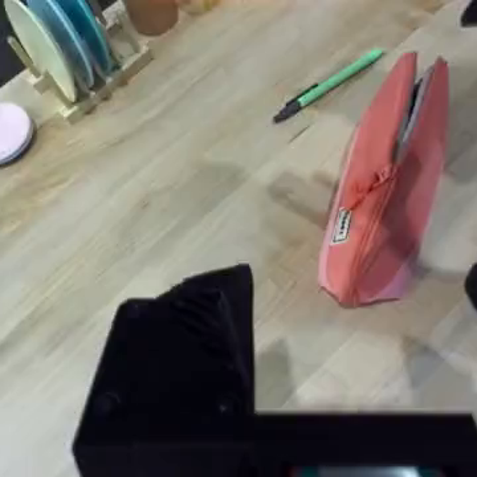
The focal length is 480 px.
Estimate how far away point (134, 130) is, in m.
0.536
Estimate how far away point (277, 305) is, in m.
0.441
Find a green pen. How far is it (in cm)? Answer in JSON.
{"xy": [317, 90], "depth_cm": 51.4}
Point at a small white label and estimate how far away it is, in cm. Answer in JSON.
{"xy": [343, 216], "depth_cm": 41.0}
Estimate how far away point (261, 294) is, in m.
0.446
